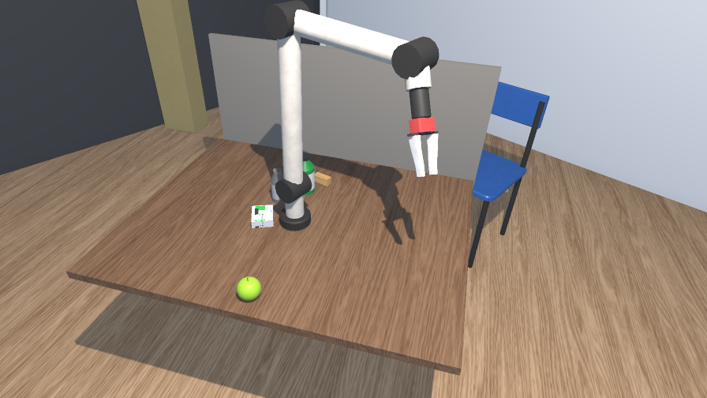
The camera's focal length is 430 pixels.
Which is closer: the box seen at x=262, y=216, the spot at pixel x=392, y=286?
spot at pixel x=392, y=286
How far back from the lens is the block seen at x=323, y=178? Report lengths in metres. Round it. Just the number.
1.6
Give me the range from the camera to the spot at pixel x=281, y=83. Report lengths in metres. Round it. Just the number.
1.1
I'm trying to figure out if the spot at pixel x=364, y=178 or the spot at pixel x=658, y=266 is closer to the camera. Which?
spot at pixel x=364, y=178
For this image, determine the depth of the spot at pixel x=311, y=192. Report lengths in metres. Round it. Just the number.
1.5
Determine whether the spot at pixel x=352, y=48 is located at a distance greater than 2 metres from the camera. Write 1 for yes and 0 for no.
0
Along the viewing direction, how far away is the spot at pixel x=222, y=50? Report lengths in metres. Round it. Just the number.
1.7
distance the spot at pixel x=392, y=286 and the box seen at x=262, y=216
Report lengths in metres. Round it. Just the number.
0.5
